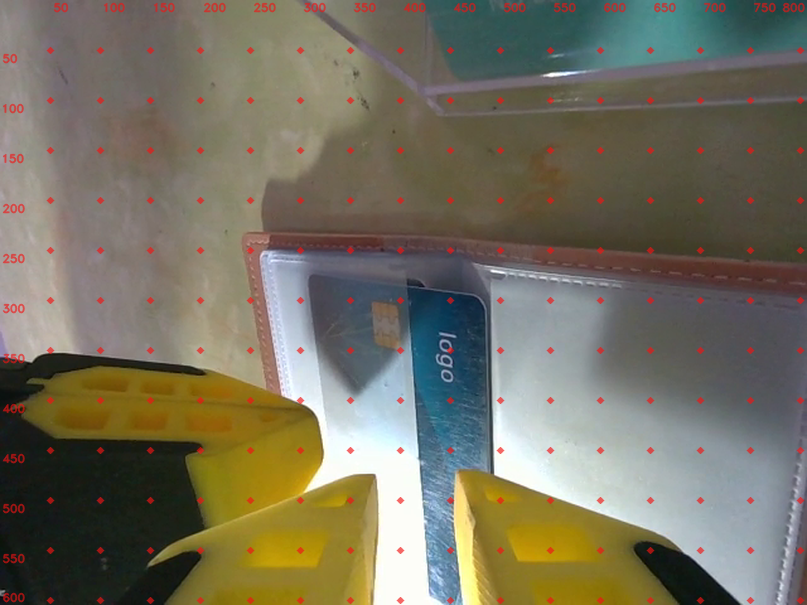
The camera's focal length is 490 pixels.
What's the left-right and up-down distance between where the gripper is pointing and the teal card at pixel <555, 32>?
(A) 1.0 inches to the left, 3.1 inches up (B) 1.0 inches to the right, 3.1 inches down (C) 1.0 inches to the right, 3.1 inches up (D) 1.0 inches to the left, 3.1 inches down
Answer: C
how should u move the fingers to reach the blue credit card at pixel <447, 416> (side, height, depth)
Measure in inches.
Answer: 0.3 inches to the right, 0.1 inches up, 0.8 inches forward
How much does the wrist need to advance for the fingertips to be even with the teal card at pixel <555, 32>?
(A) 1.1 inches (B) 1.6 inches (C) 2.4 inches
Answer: A
